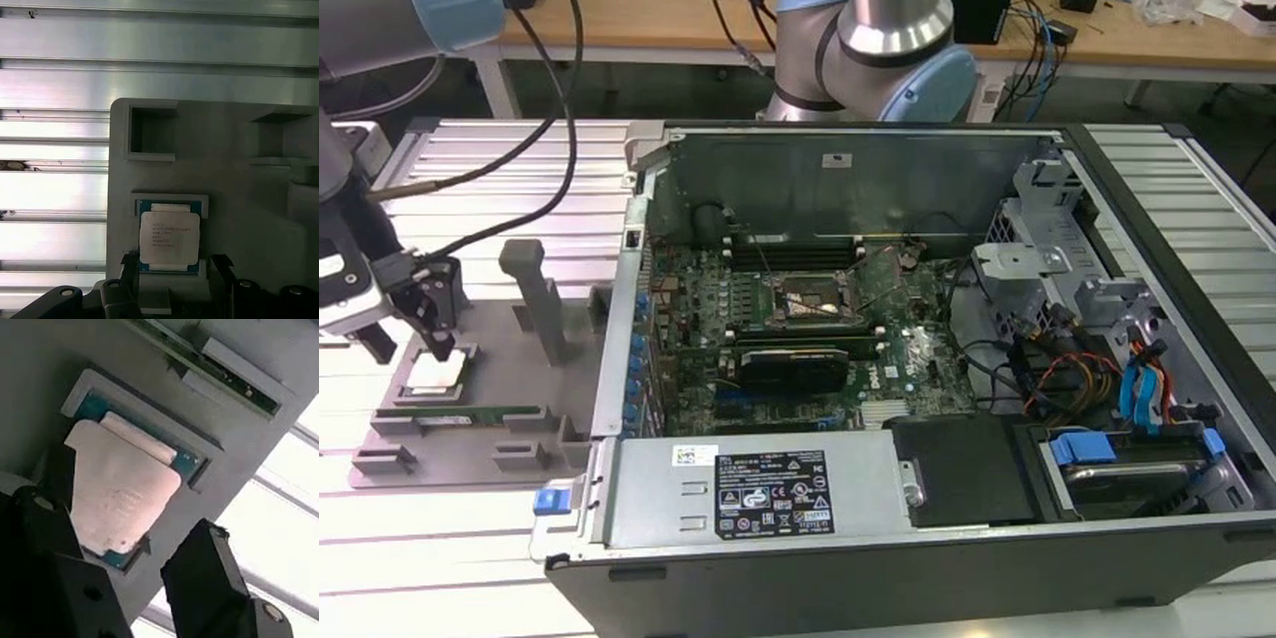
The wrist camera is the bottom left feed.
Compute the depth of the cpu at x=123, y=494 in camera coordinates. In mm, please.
approx. 187 millimeters
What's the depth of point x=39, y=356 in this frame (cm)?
approx. 18.1 centimeters
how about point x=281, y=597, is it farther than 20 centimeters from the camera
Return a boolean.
true
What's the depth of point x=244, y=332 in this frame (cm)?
approx. 18.5 centimeters
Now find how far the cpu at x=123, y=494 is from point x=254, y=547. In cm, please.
approx. 7.0 centimeters
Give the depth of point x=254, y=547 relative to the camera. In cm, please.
approx. 22.7 centimeters
